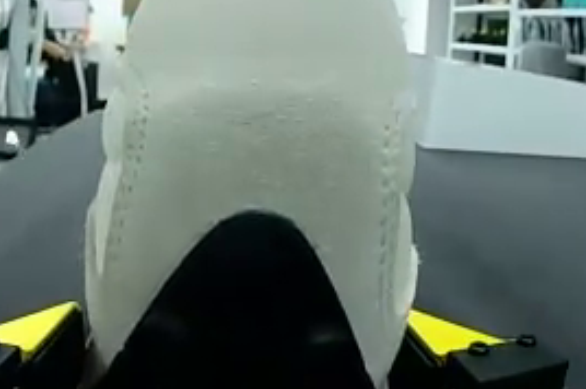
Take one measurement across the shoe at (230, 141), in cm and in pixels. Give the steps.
Actual size ~ 5.6 cm
Opposite edges: (104, 125), (412, 165)
Size in the image = sqrt((412 - 104)**2 + (165 - 125)**2) = 311 px
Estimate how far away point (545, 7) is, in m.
3.345
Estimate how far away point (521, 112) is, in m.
0.473
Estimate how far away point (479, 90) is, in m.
0.463
